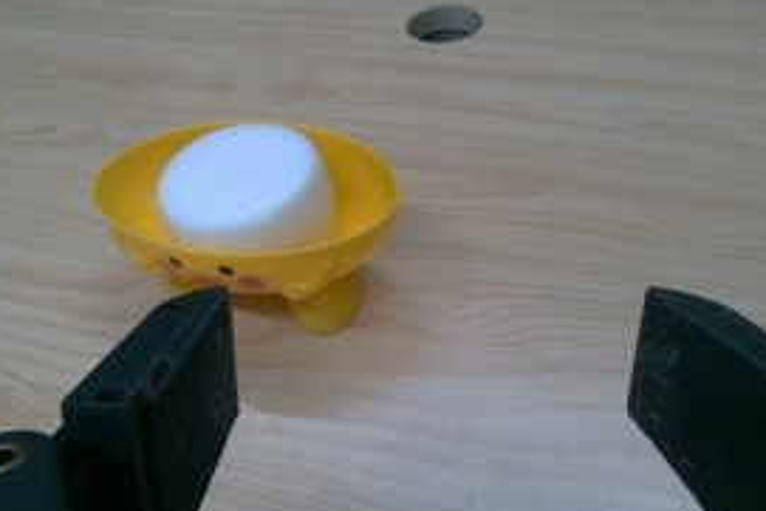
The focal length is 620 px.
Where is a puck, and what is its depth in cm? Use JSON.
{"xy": [247, 184], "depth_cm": 22.2}
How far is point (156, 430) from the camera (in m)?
0.070
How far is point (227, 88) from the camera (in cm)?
38.6
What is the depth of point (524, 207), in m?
0.290
